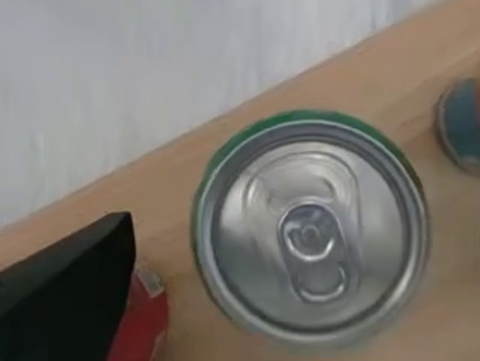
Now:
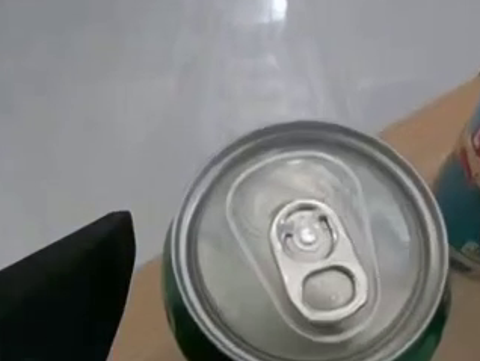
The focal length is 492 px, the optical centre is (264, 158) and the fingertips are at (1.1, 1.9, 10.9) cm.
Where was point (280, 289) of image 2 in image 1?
[281, 273]
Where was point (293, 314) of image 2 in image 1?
[291, 293]
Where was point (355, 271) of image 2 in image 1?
[346, 266]
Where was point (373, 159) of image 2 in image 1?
[379, 162]
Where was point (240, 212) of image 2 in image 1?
[255, 200]
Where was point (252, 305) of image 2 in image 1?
[258, 279]
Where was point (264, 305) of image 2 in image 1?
[268, 281]
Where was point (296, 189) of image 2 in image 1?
[305, 185]
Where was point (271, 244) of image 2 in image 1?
[278, 235]
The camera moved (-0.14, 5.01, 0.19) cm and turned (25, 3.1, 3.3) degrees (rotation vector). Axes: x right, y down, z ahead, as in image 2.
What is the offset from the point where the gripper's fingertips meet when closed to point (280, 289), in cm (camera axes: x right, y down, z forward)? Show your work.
Match in image 1: (281, 273)
Lens distortion: small
With the camera's turn undone = (281, 273) rotated by (-25, -3.1, -3.3) degrees = (270, 543)
Shift in y = 543 − 289 = 254 px
Pixels from centre = 543 − 158 = 385 px
Depth = (focal length × move down − pixels from centre × move ahead) / shift = (492 × 5.01 − 385 × 0.19) / 254 = (2464.92 − 73.15) / 254 = 2391.77 / 254 = 9.4 cm
Right of the camera = (x − centre x) × depth / focal length = (280 − 264) × 9.4 / 492 = 0.3 cm
Down from the camera = (y − centre y) × depth / focal length = (289 − 158) × 9.4 / 492 = 2.5 cm
From the fingertips = (right, down, depth) − fingertips = (0.3, 2.5, 9.4) − (1.1, 1.9, 10.9) = (-0.8, 0.6, -1.5) cm
Is that point where the fingertips would close? yes
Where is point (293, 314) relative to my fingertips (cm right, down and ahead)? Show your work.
Match in image 1: (291, 293)
Lens distortion: small
With the camera's turn undone = (291, 293) rotated by (-25, -3.1, -3.3) degrees = (285, 573)
Shift in y = 573 − 314 = 259 px
Pixels from centre = 573 − 158 = 415 px
Depth = (focal length × move down − pixels from centre × move ahead) / shift = (492 × 5.01 − 415 × 0.19) / 259 = (2464.92 − 78.85) / 259 = 2386.07 / 259 = 9.2 cm
Right of the camera = (x − centre x) × depth / focal length = (293 − 264) × 9.2 / 492 = 0.5 cm
Down from the camera = (y − centre y) × depth / focal length = (314 − 158) × 9.2 / 492 = 2.9 cm
From the fingertips = (right, down, depth) − fingertips = (0.5, 2.9, 9.2) − (1.1, 1.9, 10.9) = (-0.6, 1.0, -1.7) cm
Is that point where the fingertips would close? yes
